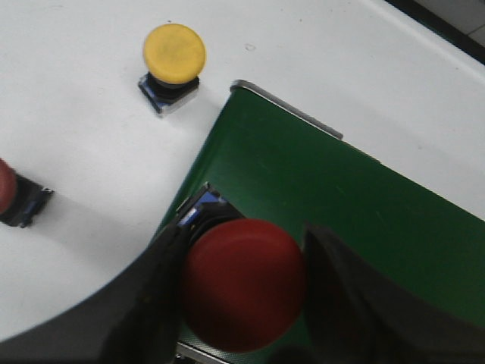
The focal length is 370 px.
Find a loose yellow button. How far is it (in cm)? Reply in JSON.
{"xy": [173, 57], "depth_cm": 22.7}
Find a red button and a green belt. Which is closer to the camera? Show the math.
Red button: at (243, 292), depth ≈ 10.4 cm
Green belt: at (341, 205), depth ≈ 24.1 cm
Depths: 10.4 < 24.1
Closer: red button
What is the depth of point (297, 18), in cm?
33.8
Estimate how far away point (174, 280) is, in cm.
10.3
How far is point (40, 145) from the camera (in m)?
0.272
